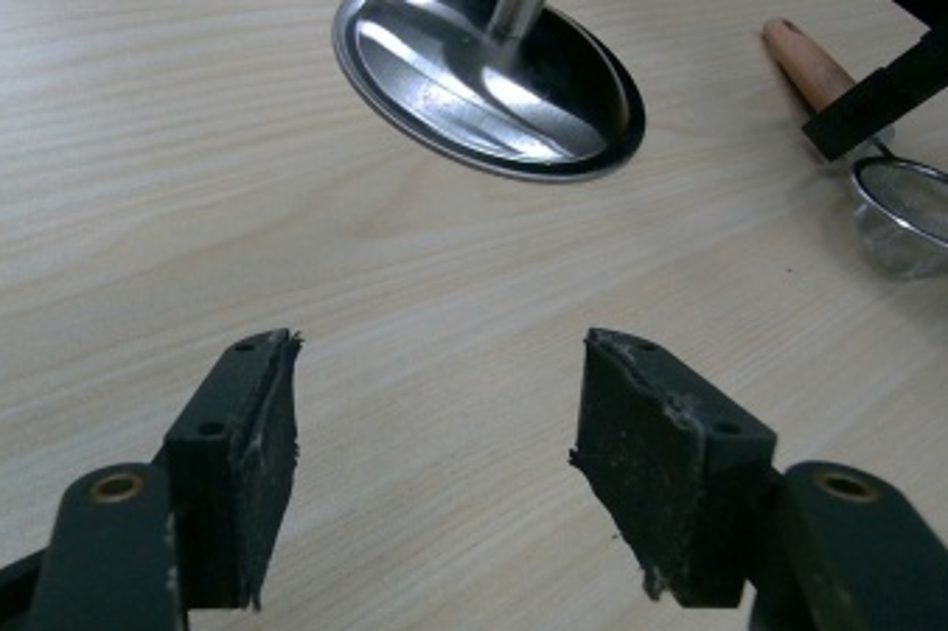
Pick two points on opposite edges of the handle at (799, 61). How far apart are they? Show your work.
Real size ≈ 2.5 cm
Endpoints: (784, 73), (819, 46)
Apparent size = √((819 − 784)² + (73 − 46)²) = 44 px
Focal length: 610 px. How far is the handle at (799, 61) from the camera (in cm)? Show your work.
Distance from the camera = focal length × real size ÷ apparent size = 610 × 2.5 ÷ 44 = 34.7 cm
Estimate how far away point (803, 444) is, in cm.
20.6
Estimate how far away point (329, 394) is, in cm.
17.0
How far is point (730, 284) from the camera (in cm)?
24.2
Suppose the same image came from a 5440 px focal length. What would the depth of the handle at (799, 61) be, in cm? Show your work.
Distance from the camera = focal length × real size ÷ apparent size = 5440 × 2.5 ÷ 44 = 309.1 cm
